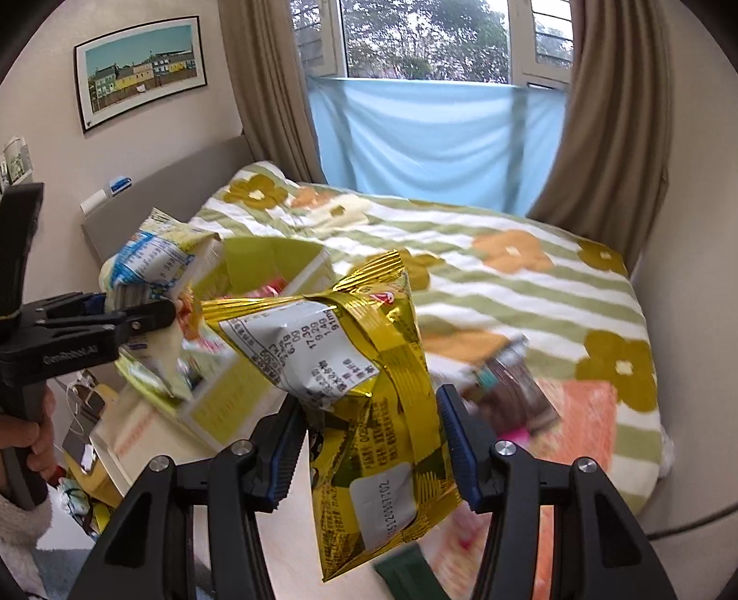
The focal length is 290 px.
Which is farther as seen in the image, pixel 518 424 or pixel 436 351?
pixel 436 351

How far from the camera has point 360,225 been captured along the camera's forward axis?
3.458ft

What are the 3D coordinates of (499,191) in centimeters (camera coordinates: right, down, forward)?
(61.2, -51.7, 122.1)

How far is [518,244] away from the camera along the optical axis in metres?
0.870

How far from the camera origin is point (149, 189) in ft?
3.173

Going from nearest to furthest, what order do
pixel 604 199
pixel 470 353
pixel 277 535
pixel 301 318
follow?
pixel 301 318, pixel 277 535, pixel 470 353, pixel 604 199

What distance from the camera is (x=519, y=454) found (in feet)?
0.218

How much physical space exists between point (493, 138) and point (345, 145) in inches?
29.49

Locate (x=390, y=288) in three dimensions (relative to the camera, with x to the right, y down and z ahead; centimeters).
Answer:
(0.8, -0.4, 10.6)

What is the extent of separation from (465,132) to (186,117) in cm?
133.9

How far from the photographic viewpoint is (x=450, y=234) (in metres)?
0.950

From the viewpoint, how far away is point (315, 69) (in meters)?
1.177

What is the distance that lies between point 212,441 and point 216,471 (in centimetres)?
24.3

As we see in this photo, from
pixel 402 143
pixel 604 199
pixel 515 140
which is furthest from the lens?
pixel 402 143

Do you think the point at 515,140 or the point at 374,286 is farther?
the point at 515,140

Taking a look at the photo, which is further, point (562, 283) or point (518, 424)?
point (562, 283)

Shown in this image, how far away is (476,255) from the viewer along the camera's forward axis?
2.777 ft

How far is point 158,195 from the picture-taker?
1009 millimetres

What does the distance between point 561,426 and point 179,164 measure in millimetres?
1599

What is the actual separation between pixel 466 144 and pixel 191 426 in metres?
1.396

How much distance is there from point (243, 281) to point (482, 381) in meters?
0.420

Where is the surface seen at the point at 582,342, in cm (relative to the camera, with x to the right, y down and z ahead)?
(50.1, 9.1, 55.1)

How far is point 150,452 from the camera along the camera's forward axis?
28.4 centimetres
